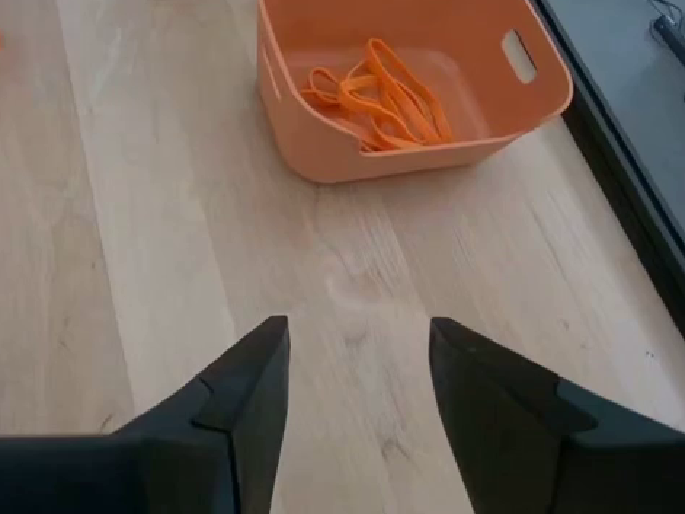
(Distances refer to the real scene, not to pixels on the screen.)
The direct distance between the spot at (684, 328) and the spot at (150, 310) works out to 29.7 centimeters.
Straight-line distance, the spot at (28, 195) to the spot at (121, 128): 5.3 centimeters.
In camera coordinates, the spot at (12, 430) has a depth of 16.5 centimeters.
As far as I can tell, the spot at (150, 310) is 19.6 centimeters from the camera.
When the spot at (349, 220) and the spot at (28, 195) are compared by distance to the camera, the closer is the spot at (28, 195).
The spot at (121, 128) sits 22.2 centimeters from the camera.
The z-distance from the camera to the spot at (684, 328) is 28.7 centimeters.
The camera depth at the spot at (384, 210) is 25.4 centimeters.
